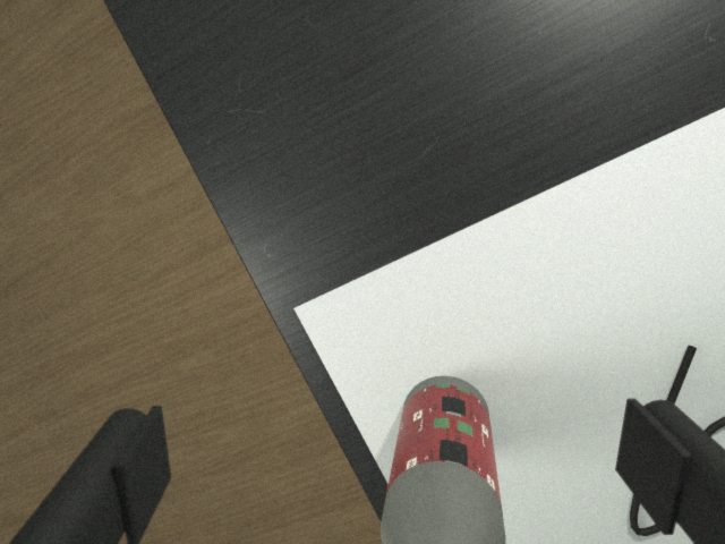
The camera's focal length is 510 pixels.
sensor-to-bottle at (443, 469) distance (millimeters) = 272
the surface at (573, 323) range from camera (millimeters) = 359
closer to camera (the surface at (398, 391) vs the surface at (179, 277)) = surface at (398, 391)
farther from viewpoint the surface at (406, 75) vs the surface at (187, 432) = surface at (187, 432)
